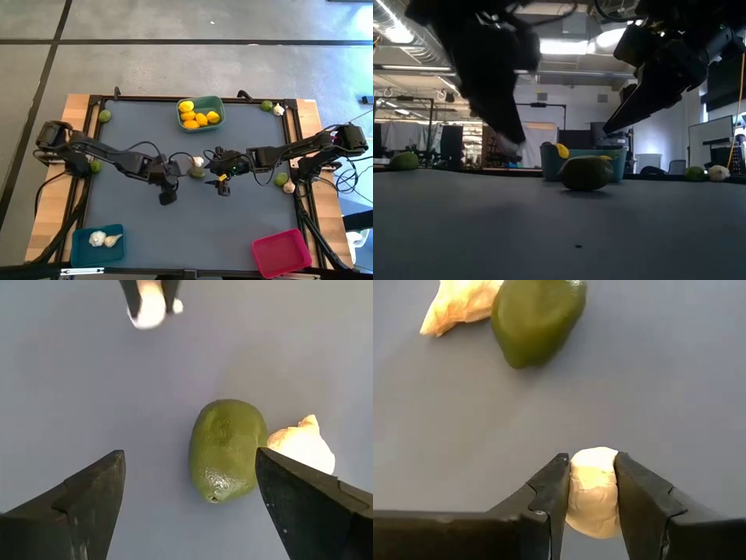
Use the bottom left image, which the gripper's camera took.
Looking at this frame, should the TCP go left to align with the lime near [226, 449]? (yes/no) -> no
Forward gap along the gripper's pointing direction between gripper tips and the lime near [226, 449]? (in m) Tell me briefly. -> 0.037 m forward.
